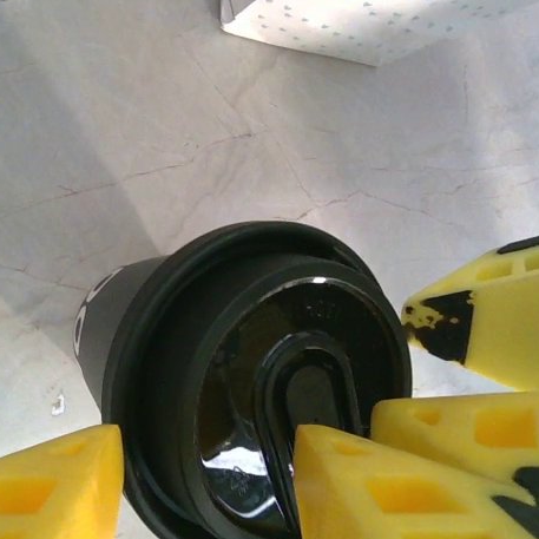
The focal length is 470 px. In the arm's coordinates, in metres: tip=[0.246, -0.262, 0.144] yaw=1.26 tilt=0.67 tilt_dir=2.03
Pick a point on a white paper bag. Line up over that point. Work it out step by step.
White paper bag: at (366, 26)
Spot straight below the gripper: (204, 447)
Gap right in the image ≈ 0.127 m
Gap up in the image ≈ 0.151 m
Image right, in the arm's axes = (cos(yaw), sin(yaw)) = (cos(1.26), sin(1.26)) = (0.306, 0.952)
Image up, in the arm's axes = (-sin(yaw), cos(yaw)) = (-0.952, 0.306)
Move = gap right × image right + gap up × image up = 0.127 × (0.306, 0.952) + 0.151 × (-0.952, 0.306) = (-0.105, 0.167) m
Goal = tip + move = (0.246, -0.262) + (-0.105, 0.167) = (0.141, -0.095) m
Distance to move = √((-0.105)² + 0.167²) = 0.197 m
Lined up already (within 0.02 m)? 0.197 ≥ 0.02, so no
